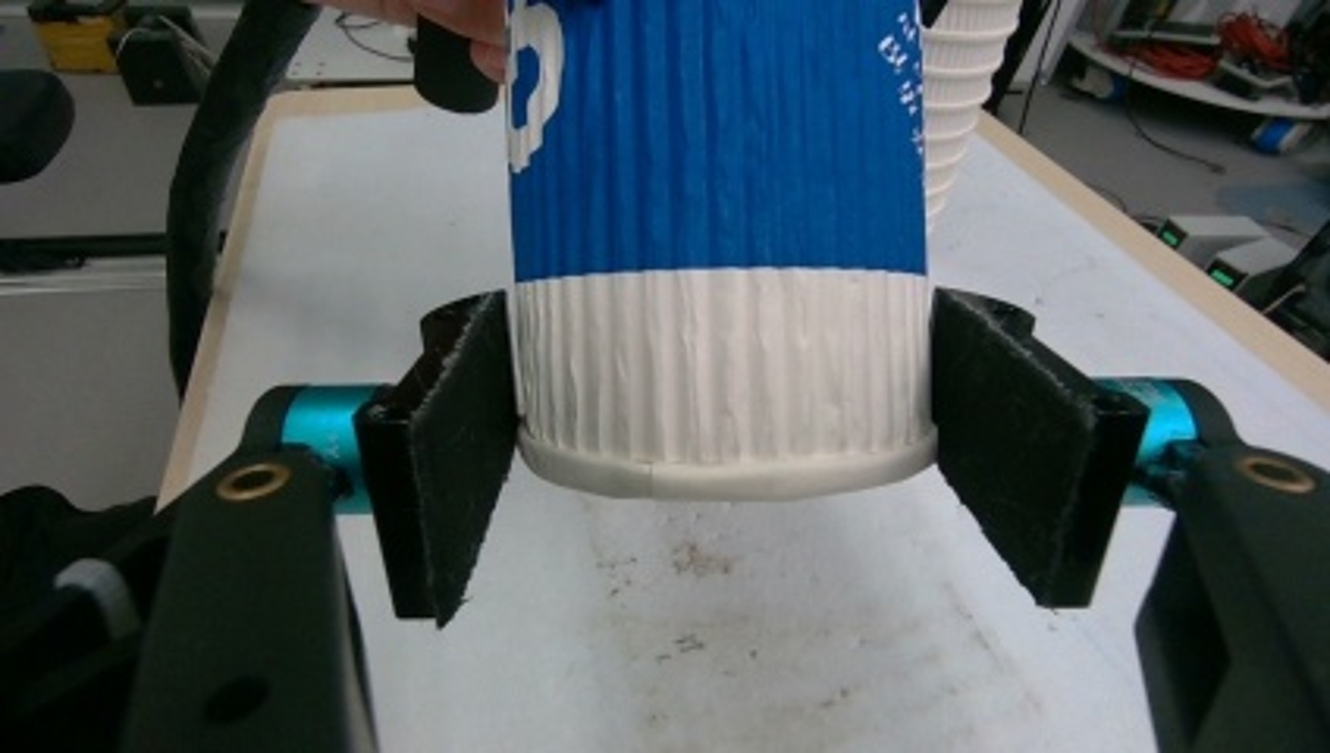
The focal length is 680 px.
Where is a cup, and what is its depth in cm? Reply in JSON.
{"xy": [716, 117], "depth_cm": 8.2}
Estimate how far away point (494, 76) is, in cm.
18.1
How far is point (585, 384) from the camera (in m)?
0.09
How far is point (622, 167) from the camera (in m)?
0.08
